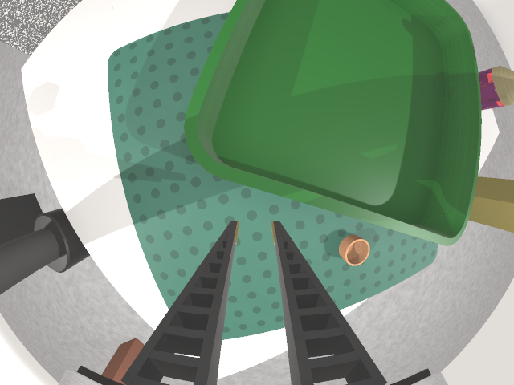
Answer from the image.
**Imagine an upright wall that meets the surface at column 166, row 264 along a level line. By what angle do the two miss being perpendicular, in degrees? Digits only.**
0

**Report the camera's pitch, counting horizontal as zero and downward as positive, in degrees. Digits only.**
83

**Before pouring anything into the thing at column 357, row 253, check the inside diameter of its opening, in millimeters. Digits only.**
29

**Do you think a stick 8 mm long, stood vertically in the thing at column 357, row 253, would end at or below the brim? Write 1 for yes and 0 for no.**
1

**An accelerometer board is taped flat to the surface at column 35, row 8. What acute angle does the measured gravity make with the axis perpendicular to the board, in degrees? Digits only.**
90

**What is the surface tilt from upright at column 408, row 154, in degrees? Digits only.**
90

